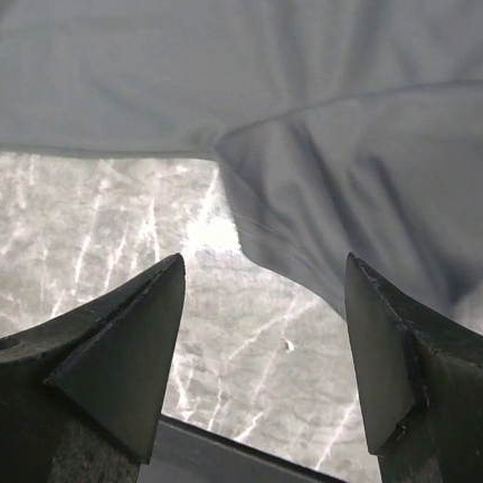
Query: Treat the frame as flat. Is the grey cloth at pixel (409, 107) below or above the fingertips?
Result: Above
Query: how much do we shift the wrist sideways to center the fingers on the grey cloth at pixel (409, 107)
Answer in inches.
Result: Right: 2.6 inches
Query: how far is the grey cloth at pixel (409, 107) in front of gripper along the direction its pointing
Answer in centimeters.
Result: 8.6 centimeters
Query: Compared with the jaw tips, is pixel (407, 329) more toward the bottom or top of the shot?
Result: Bottom
